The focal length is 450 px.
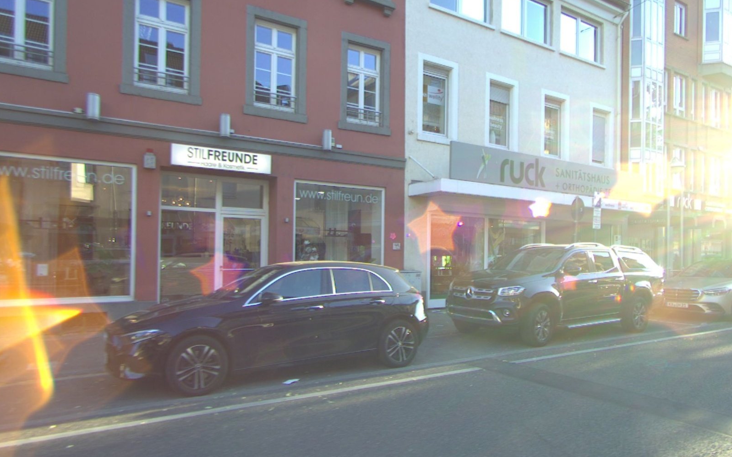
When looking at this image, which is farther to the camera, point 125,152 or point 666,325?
point 666,325

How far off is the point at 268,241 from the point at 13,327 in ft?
15.8

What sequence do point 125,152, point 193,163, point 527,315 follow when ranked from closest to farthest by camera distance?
point 527,315
point 125,152
point 193,163

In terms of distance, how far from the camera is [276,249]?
988cm

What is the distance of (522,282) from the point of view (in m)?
7.77

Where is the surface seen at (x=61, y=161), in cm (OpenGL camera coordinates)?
(-566, 119, -822)

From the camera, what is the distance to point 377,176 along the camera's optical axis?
11284mm

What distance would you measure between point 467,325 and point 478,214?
474cm

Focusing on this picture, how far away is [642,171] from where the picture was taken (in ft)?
59.9

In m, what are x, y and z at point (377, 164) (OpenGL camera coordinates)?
(0.28, 1.52, -11.28)

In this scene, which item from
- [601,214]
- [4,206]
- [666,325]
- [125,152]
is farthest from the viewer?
[601,214]

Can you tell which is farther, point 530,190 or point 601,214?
point 601,214

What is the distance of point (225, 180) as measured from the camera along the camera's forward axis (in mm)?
11063

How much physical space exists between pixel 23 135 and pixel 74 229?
1.71 meters

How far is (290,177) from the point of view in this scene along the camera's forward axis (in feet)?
33.2

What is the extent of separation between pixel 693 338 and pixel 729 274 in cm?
481

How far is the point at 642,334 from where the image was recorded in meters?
8.56

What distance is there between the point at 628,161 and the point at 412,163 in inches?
440

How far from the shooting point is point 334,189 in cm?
1157

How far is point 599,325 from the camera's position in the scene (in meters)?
9.67

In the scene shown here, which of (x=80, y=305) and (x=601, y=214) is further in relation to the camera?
(x=601, y=214)

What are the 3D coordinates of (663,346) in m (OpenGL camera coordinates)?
(4.92, -1.87, -7.59)

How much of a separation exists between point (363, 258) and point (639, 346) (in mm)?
6531
